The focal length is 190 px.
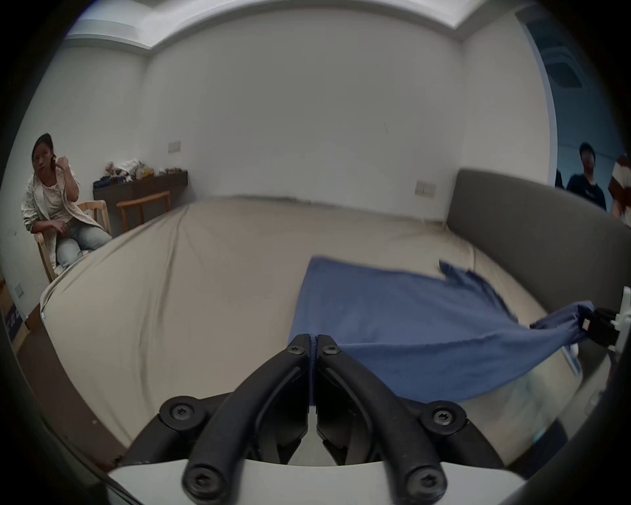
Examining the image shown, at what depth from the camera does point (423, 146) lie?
3.578ft

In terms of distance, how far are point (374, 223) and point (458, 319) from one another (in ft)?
2.499

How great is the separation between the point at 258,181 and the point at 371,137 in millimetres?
902

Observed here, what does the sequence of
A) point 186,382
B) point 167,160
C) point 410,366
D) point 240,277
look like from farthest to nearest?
point 167,160, point 240,277, point 410,366, point 186,382

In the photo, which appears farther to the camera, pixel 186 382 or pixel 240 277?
pixel 240 277

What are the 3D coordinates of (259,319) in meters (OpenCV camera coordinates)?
(-0.112, 0.132, 0.348)

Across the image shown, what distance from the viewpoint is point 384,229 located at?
0.968 meters

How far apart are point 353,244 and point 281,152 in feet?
3.100

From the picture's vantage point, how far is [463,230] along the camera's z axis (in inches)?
40.95

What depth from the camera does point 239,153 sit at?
4.081 feet

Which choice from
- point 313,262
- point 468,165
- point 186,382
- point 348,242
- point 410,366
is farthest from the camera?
point 468,165

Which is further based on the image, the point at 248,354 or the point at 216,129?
the point at 216,129

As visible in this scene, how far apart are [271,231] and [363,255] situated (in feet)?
1.295

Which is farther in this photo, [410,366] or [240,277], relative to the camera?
[240,277]

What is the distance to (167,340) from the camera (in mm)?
254

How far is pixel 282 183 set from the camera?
52.32 inches

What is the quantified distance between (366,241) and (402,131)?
96.7cm

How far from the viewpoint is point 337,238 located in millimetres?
773

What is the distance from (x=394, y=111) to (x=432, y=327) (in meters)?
1.386

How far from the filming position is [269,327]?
1.095 feet

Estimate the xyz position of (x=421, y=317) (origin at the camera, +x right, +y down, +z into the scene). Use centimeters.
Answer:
(25.0, 15.0, 38.1)

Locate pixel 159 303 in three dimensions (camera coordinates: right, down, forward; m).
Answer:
(-0.362, 0.115, 0.324)

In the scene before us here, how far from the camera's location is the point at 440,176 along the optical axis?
1.165m
